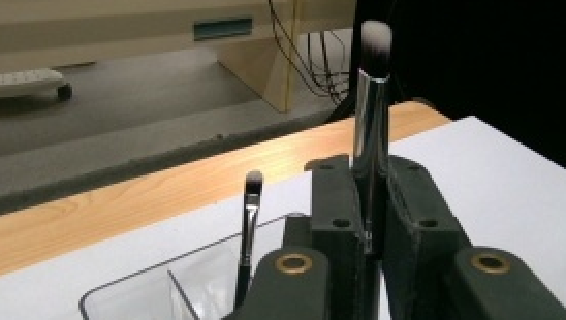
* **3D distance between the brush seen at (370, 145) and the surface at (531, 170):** 506 mm
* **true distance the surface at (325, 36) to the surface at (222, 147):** 693 mm
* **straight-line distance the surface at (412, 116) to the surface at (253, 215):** 465 mm
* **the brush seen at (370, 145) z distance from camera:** 95 mm
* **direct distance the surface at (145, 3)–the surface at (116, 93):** 628 mm
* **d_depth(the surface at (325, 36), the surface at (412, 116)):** 1267 mm
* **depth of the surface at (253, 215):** 251 mm
